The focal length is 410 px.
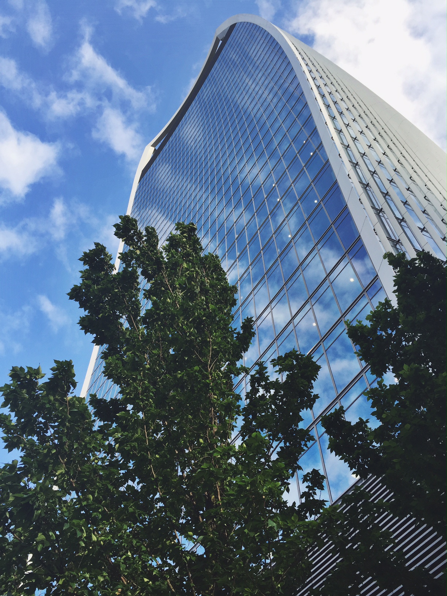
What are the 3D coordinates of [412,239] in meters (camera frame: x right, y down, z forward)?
(7.84, -2.45, 17.20)

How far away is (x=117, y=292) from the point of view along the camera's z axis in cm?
1131

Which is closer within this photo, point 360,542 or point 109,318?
point 360,542

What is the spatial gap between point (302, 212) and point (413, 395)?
17956 mm

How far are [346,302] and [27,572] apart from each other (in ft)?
46.2

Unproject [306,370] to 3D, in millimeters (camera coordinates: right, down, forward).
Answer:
(1741, 1512, 8633)

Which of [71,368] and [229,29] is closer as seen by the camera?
[71,368]

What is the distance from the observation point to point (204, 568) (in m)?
6.66

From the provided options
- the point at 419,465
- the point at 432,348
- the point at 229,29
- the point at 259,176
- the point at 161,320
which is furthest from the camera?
the point at 229,29

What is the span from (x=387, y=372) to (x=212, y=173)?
40.3m

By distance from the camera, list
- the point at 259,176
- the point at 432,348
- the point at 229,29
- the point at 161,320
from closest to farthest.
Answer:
the point at 432,348, the point at 161,320, the point at 259,176, the point at 229,29

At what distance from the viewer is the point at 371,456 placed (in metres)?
8.26

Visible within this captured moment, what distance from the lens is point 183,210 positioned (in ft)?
180

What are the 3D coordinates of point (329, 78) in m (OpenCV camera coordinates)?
(9.34, -19.24, 36.31)

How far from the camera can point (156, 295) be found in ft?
39.3

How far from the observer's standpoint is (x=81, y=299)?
36.8 ft

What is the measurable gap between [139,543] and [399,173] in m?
24.0

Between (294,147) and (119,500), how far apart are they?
2576 centimetres

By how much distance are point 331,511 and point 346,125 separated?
2523 cm

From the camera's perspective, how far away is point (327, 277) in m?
19.3

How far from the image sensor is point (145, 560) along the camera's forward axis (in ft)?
22.5

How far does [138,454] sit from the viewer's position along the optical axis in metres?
7.98

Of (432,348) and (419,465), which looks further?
(432,348)
